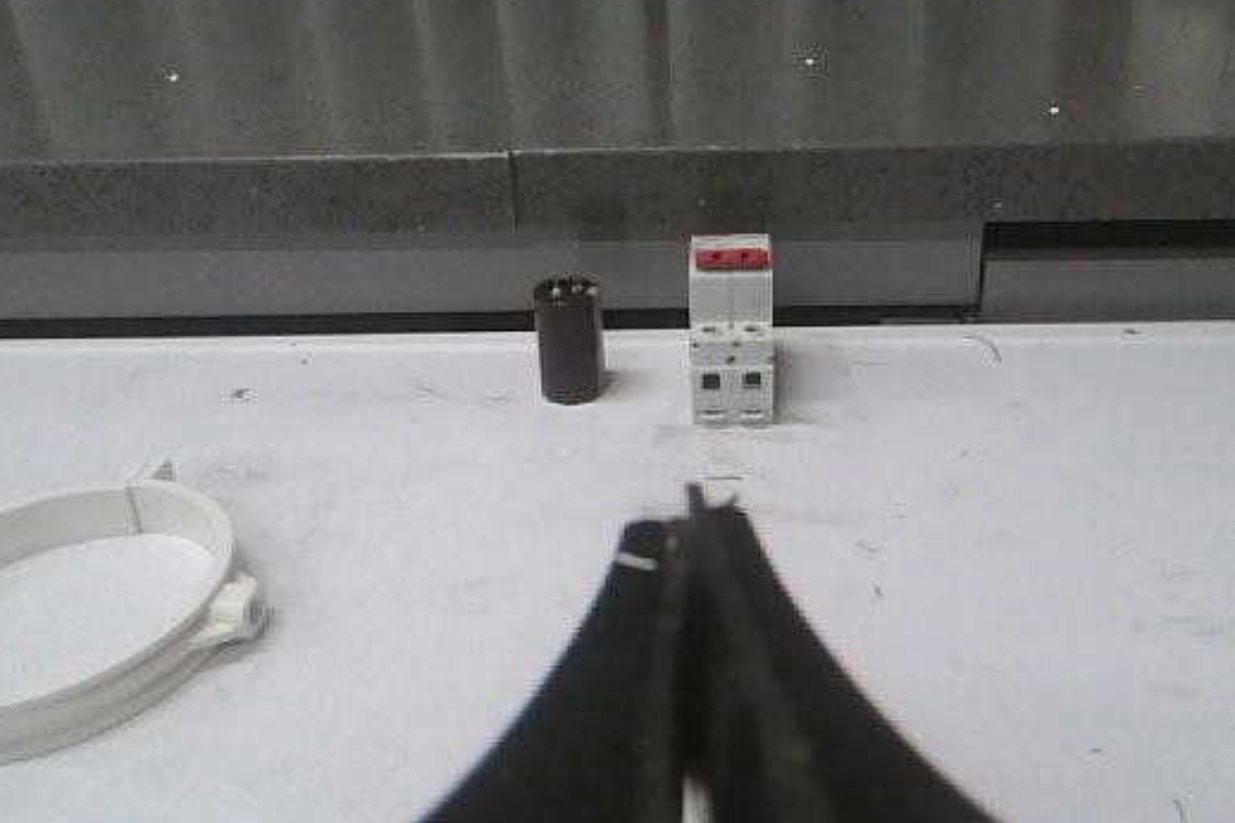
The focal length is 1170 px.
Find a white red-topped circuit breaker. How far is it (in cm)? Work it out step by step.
Position in the image: (733, 356)
Endpoints: (690, 329), (771, 329)
Apparent size = 771 - 690 = 81 px
Physical size ~ 3.4 cm
Depth = focal length * physical size / apparent size = 1170 * 3.4 / 81 = 49.1 cm
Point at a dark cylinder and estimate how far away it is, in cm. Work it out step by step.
Position in the image: (568, 304)
Endpoints: (568, 277), (568, 404)
Apparent size = 404 - 277 = 127 px
Physical size ~ 5.7 cm
Depth = focal length * physical size / apparent size = 1170 * 5.7 / 127 = 52.5 cm
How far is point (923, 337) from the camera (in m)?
0.572
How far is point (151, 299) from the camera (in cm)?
61.0
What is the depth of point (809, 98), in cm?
62.7
